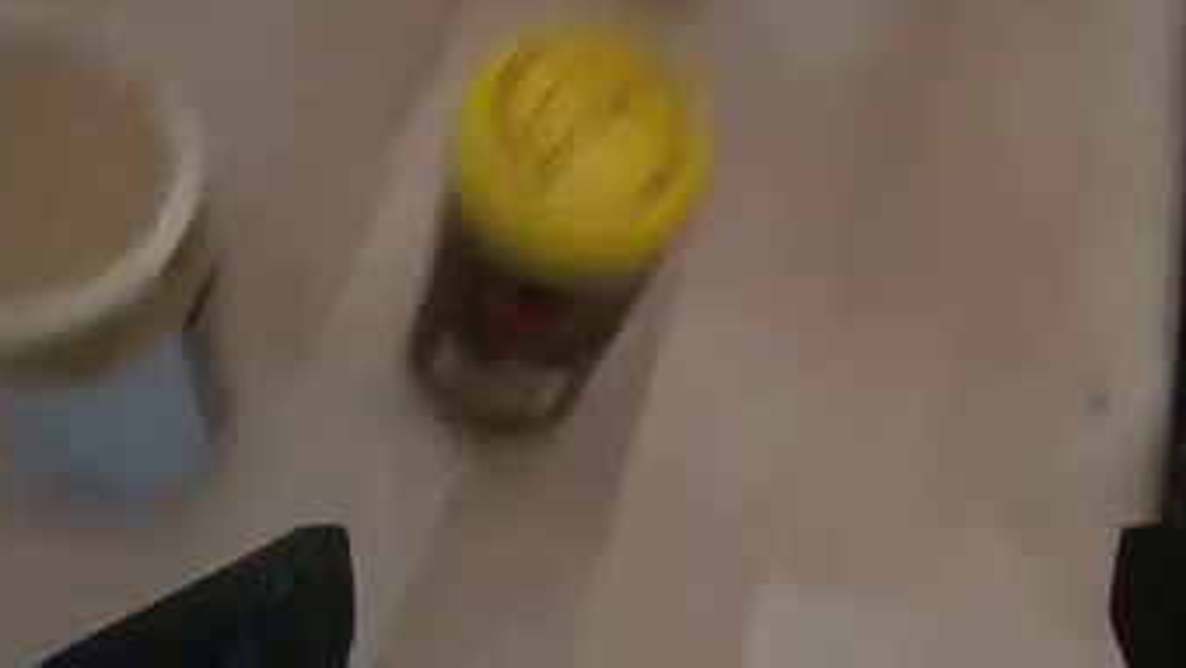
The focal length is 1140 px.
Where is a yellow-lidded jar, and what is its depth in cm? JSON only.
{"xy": [579, 169], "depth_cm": 20.4}
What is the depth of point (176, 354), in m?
0.20
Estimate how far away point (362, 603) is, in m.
0.27
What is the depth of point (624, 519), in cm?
29.8
